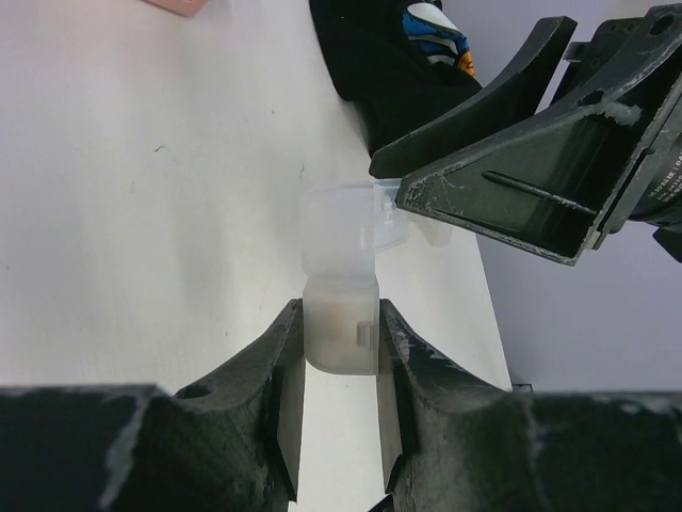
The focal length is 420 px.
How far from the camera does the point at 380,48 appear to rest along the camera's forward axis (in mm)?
479

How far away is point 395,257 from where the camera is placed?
18.70 inches

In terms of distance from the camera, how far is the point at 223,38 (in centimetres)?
35.5

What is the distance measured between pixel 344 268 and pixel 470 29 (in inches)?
29.30

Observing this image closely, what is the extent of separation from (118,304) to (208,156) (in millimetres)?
130

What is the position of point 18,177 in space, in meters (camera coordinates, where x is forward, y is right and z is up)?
(0.220, -0.176, 0.041)

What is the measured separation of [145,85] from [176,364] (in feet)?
0.631

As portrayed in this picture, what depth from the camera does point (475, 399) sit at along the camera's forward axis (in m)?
0.065

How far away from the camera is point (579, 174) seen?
0.544 feet

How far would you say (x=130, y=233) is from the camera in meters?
0.258

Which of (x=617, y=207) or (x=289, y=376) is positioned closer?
(x=289, y=376)

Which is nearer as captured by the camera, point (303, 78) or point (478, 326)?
point (303, 78)

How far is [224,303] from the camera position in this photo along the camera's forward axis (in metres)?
0.295

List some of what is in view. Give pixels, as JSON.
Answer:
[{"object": "small clear plastic container", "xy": [341, 339]}]

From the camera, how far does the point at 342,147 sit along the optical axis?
44.8 centimetres

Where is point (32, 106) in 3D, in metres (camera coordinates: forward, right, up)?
(0.233, -0.178, 0.084)

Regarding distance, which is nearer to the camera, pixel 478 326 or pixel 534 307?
pixel 478 326

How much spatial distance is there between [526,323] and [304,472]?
50.1cm
